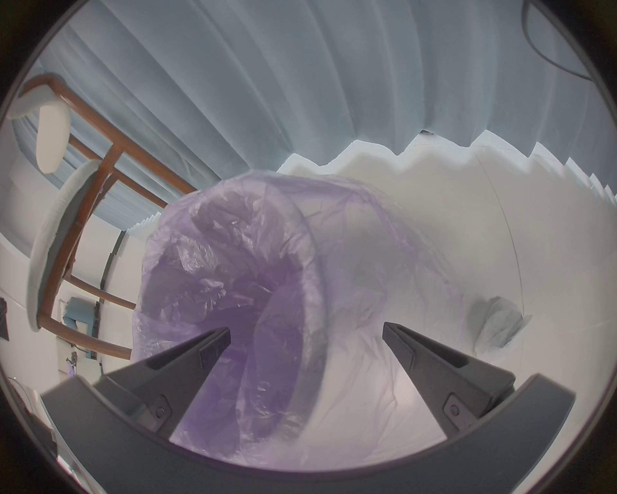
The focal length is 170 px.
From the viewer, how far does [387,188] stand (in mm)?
350

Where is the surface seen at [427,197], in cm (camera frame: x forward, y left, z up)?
(30.4, -25.9, 10.9)

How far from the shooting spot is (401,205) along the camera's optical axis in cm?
31.9

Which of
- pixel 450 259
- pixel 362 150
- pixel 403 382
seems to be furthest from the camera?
pixel 362 150

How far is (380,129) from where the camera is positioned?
12.93 inches

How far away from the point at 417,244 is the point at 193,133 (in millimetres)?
642

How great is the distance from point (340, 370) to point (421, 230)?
0.286 m

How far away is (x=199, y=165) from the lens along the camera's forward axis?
48.1 cm

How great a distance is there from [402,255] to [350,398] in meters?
0.255

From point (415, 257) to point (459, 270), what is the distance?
89 millimetres

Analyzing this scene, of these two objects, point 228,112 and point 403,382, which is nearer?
point 403,382

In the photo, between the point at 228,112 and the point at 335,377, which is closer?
the point at 335,377

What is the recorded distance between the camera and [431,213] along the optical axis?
0.944ft

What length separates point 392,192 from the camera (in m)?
0.341

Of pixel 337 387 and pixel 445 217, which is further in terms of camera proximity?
pixel 445 217

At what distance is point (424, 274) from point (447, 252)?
0.070 meters

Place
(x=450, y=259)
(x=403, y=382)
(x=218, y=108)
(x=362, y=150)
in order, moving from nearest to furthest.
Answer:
1. (x=403, y=382)
2. (x=450, y=259)
3. (x=218, y=108)
4. (x=362, y=150)

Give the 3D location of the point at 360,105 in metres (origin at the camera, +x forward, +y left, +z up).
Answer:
(0.314, -0.126, 0.340)

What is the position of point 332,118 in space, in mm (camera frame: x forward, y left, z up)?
(357, -63, 327)

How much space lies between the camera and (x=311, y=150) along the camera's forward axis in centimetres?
41.6

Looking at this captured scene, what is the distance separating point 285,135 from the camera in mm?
443

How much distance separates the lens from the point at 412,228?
0.920 ft

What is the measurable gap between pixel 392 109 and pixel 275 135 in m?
0.331
